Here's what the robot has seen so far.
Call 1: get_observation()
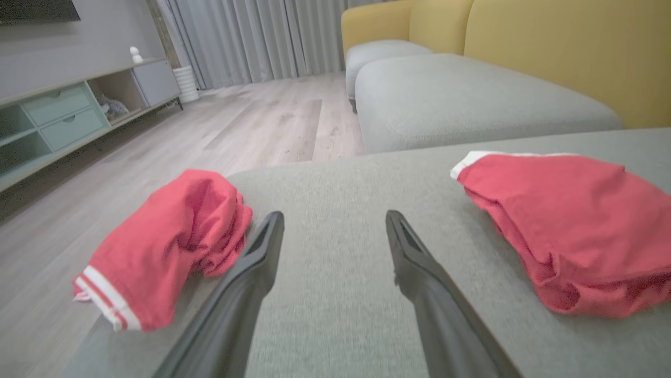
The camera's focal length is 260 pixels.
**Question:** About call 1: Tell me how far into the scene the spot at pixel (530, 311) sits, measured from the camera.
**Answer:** 0.18 meters

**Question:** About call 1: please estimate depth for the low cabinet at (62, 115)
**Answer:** 1.45 meters

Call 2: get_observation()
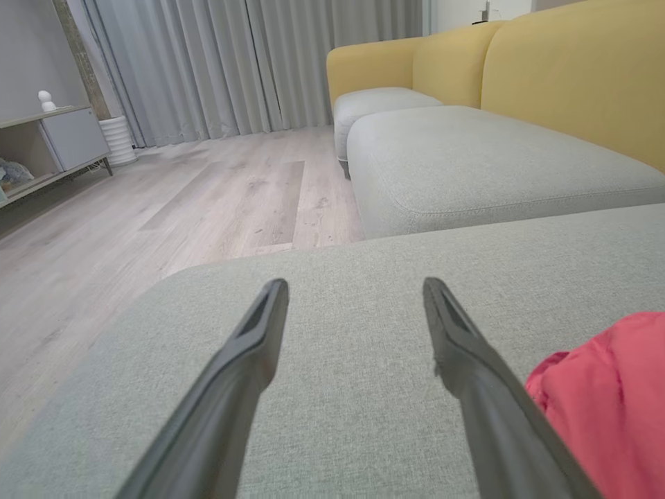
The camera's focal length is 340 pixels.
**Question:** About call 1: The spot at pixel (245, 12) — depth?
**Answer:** 3.03 meters

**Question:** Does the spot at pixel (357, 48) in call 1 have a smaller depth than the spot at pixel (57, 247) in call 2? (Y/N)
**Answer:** N

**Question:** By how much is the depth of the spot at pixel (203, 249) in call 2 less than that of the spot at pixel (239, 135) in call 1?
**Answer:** 0.39 meters

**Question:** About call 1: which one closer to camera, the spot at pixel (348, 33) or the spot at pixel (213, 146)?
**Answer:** the spot at pixel (213, 146)

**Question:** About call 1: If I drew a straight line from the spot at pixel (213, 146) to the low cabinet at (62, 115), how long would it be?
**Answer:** 0.89 meters

